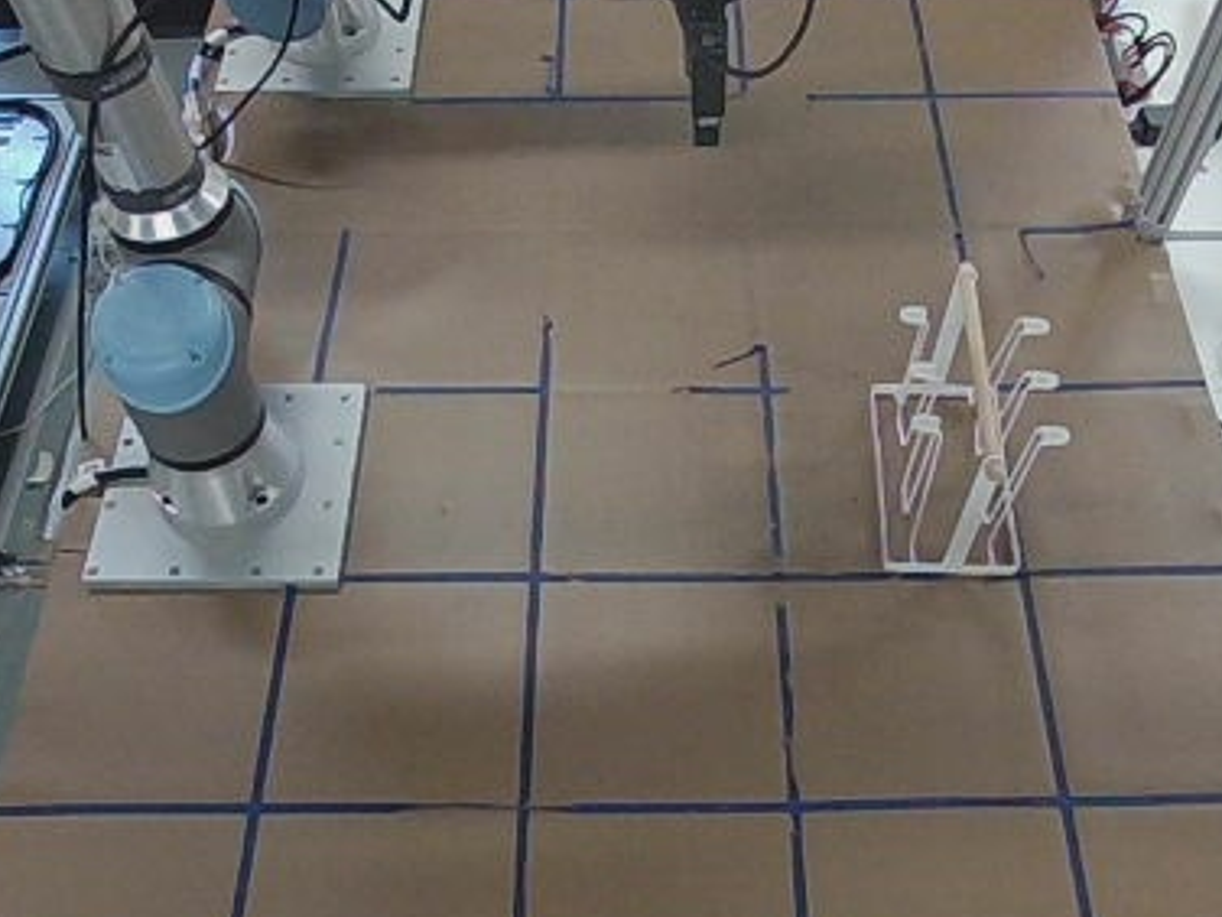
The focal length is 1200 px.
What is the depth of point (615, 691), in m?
1.120
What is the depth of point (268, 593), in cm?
117.8
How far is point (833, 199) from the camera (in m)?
1.448
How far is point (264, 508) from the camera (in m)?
1.185
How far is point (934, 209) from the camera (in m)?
1.441
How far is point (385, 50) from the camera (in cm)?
156.6
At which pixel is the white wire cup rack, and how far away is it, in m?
(957, 450), 1.234 m
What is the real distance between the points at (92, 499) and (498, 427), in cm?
41.9
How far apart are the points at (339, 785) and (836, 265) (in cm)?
81.5
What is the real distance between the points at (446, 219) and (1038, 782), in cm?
93.8
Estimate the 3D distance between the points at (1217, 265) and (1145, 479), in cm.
44.7
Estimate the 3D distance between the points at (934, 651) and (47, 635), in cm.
85.0
